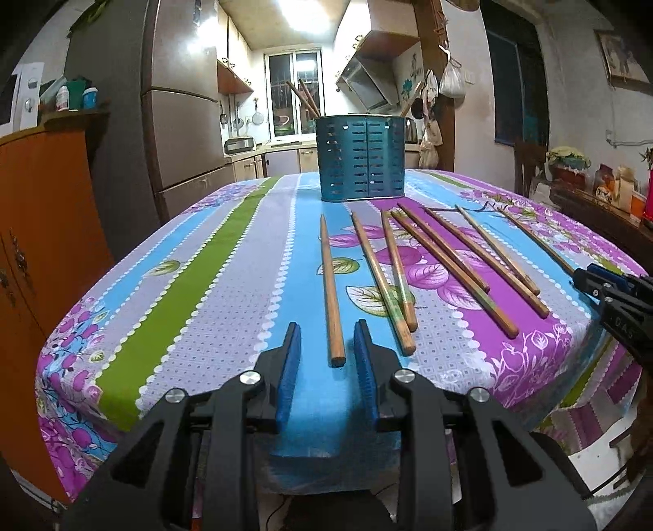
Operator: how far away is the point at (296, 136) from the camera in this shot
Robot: Its depth is about 314.8 centimetres.
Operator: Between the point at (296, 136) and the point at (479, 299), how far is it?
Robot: Roughly 359.1 centimetres in a straight line.
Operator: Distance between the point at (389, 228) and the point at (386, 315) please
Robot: Around 14.3 centimetres, point to point.
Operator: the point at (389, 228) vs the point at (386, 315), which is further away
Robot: It would be the point at (389, 228).
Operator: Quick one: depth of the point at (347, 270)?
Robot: Close to 20.1 centimetres.
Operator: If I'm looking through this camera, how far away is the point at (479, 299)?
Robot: It's 14.9 centimetres away.
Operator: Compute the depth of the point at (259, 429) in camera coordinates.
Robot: 6.3 centimetres, roughly.
